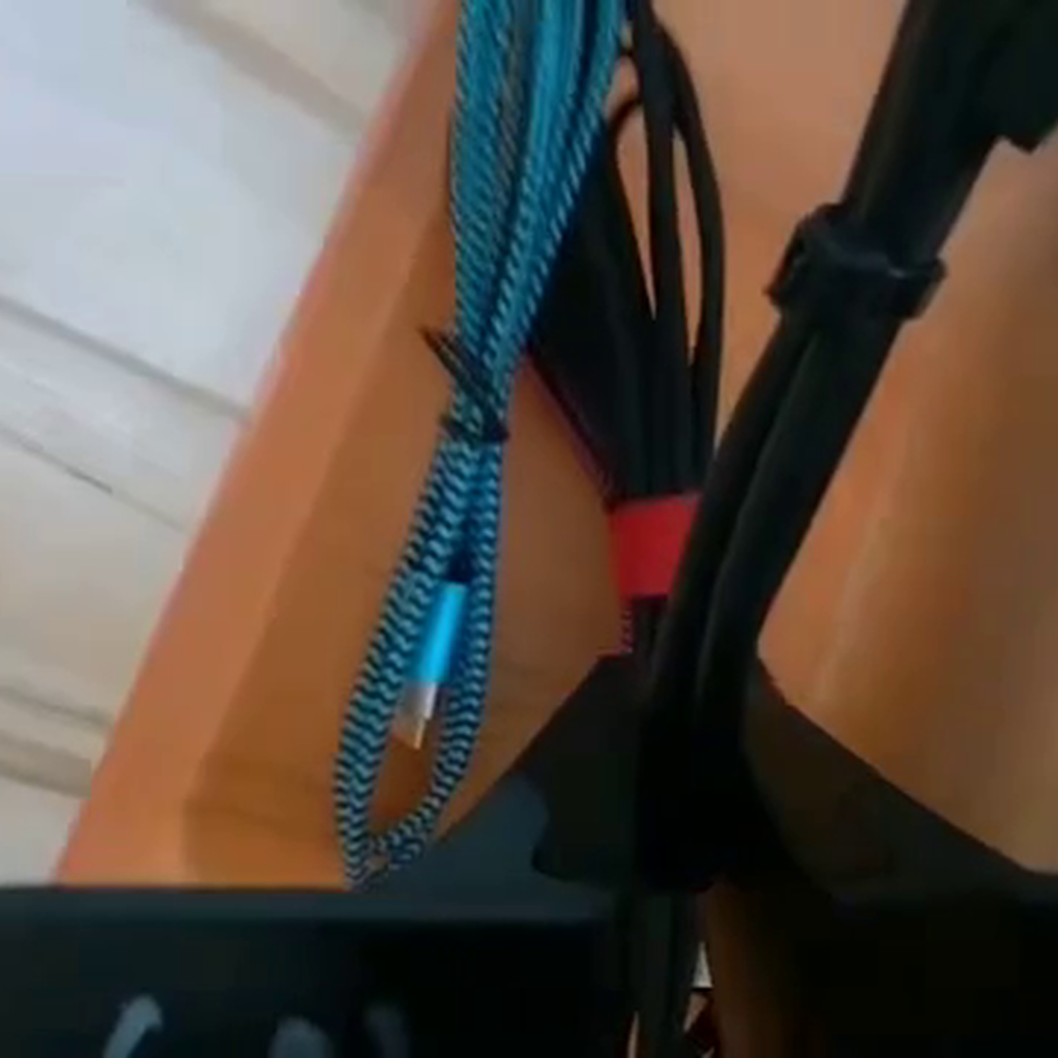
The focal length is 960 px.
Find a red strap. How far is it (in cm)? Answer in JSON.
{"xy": [650, 524], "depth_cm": 15.6}
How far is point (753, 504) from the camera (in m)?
0.08
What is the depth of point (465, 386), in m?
0.15
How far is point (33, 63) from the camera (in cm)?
16.8
